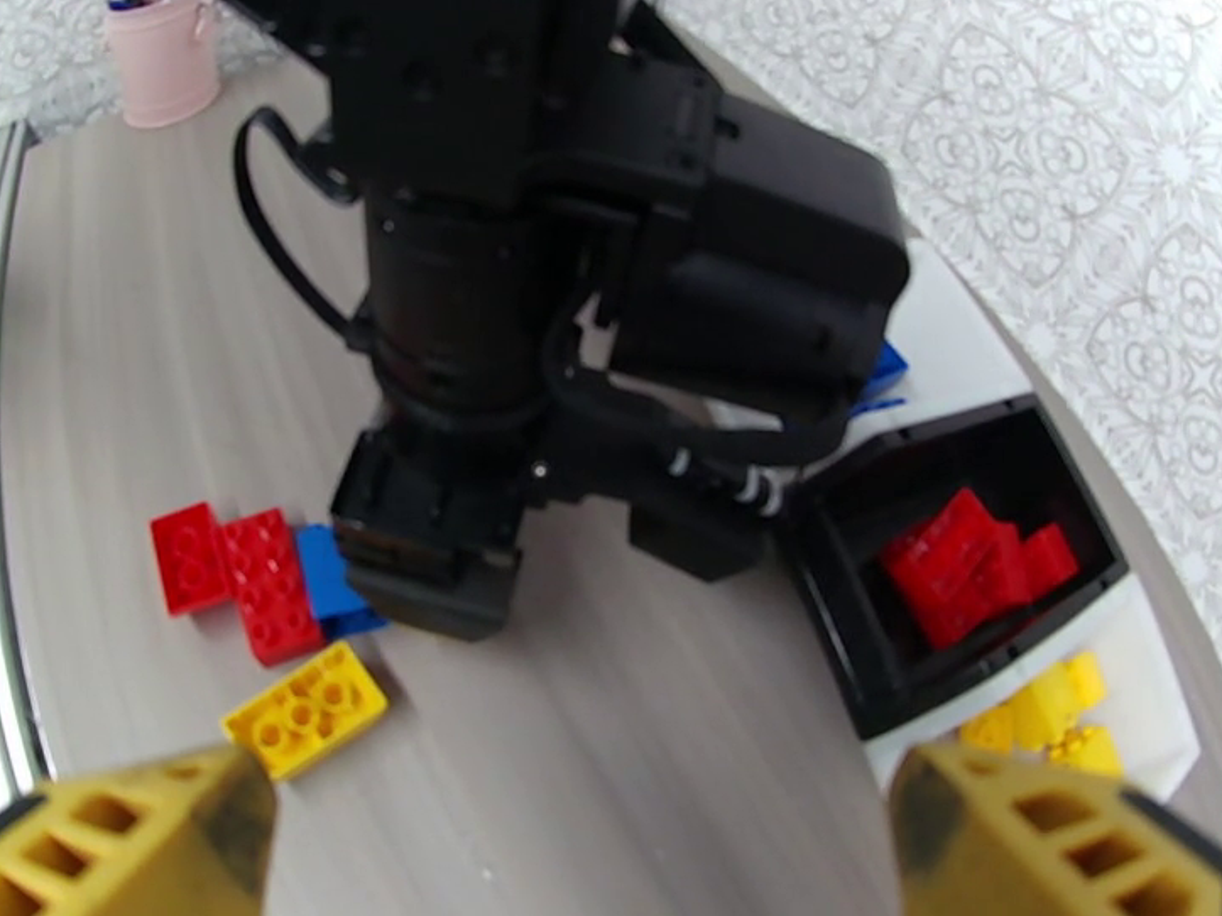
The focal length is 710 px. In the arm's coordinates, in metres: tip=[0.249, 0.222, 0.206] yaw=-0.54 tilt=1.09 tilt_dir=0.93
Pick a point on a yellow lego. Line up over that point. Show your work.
Yellow lego: pixel (327, 702)
Spot straight below the gripper: (508, 847)
Gap right in the picture ~ -0.075 m
Gap up in the picture ~ 0.052 m
Picture right, in the arm's axes = (cos(yaw), sin(yaw)) = (cos(-0.54), sin(-0.54)) = (0.858, -0.514)
Picture up, in the arm's axes = (-sin(yaw), cos(yaw)) = (0.514, 0.858)
Move = gap right * picture right + gap up * picture up = -0.075 * (0.858, -0.514) + 0.052 * (0.514, 0.858) = (-0.038, 0.083) m
Target = tip + move = (0.249, 0.222) + (-0.038, 0.083) = (0.211, 0.305) m
Length of the move = sqrt((-0.038)**2 + 0.083**2) = 0.091 m
Lined up already (within 0.02 m)? 0.091 >= 0.02, so no
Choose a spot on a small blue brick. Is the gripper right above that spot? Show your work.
Small blue brick: pixel (335, 609)
Spot straight below the gripper: (508, 847)
Gap right in the picture ~ -0.074 m
Gap up in the picture ~ 0.087 m
Picture right, in the arm's axes = (cos(yaw), sin(yaw)) = (cos(-0.54), sin(-0.54)) = (0.858, -0.514)
Picture up, in the arm's axes = (-sin(yaw), cos(yaw)) = (0.514, 0.858)
Move = gap right * picture right + gap up * picture up = -0.074 * (0.858, -0.514) + 0.087 * (0.514, 0.858) = (-0.019, 0.113) m
Target = tip + move = (0.249, 0.222) + (-0.019, 0.113) = (0.230, 0.335) m
Length of the move = sqrt((-0.019)**2 + 0.113**2) = 0.115 m
Lined up (within 0.02 m)? 0.115 >= 0.02, so no
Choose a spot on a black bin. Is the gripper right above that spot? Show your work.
Black bin: pixel (1003, 452)
Spot straight below the gripper: (508, 847)
Gap right in the picture ~ 0.273 m
Gap up in the picture ~ 0.193 m
Picture right, in the arm's axes = (cos(yaw), sin(yaw)) = (cos(-0.54), sin(-0.54)) = (0.858, -0.514)
Picture up, in the arm's axes = (-sin(yaw), cos(yaw)) = (0.514, 0.858)
Move = gap right * picture right + gap up * picture up = 0.273 * (0.858, -0.514) + 0.193 * (0.514, 0.858) = (0.333, 0.025) m
Target = tip + move = (0.249, 0.222) + (0.333, 0.025) = (0.582, 0.247) m
Length of the move = sqrt(0.333**2 + 0.025**2) = 0.334 m
Lined up (within 0.02 m)? 0.334 >= 0.02, so no
